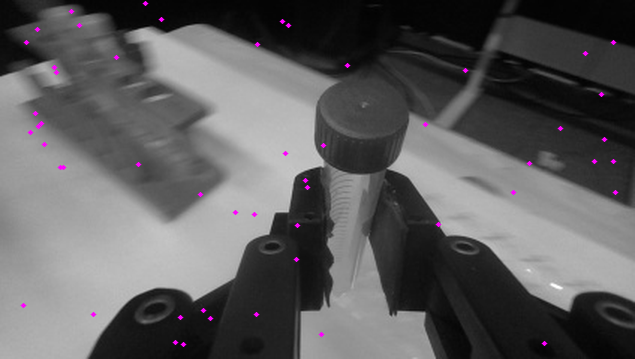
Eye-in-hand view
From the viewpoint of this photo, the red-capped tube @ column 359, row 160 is 60 mm away.
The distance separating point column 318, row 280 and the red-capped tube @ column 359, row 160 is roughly 34 mm.
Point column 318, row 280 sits 79 mm from the camera.
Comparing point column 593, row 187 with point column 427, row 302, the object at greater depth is point column 593, row 187.
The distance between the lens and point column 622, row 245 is 315 mm.
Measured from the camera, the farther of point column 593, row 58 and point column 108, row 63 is point column 593, row 58.
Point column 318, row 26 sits 1447 mm from the camera.
